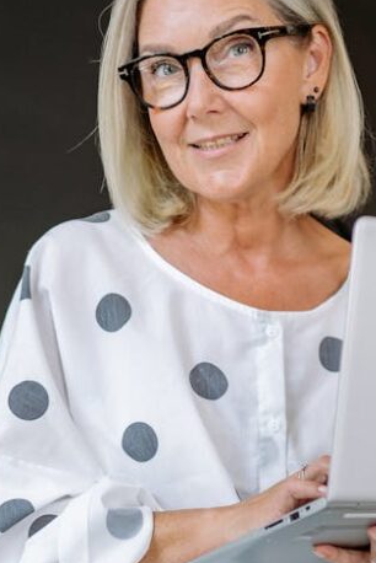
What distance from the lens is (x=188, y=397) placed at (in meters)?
1.60

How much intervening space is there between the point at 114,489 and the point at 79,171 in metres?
2.92

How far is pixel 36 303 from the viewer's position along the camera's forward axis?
5.43 ft

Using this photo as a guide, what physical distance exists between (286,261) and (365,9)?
3.52 meters

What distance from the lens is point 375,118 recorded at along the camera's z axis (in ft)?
17.0

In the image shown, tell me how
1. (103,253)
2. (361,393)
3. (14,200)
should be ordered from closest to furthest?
(361,393) → (103,253) → (14,200)

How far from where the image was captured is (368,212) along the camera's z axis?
5.31m

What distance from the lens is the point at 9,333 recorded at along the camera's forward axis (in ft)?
5.44

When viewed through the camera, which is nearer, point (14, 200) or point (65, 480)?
point (65, 480)

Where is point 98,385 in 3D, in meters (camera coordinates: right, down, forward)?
(-0.09, 0.10, 1.63)

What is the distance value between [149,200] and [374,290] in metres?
0.51

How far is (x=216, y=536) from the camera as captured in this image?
57.0 inches

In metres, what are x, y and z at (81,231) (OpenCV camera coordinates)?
(-0.11, -0.05, 1.72)

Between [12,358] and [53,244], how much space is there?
14 cm

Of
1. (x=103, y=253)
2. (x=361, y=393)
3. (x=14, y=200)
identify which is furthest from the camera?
(x=14, y=200)

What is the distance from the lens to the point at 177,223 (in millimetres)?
1791

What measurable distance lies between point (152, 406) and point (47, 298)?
159 mm

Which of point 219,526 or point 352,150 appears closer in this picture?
point 219,526

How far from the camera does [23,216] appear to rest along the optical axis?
424 cm

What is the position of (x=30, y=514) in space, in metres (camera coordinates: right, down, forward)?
(-0.15, 0.21, 1.51)

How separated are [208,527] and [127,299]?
0.30 m

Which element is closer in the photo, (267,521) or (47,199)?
(267,521)

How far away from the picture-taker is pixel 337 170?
1846mm
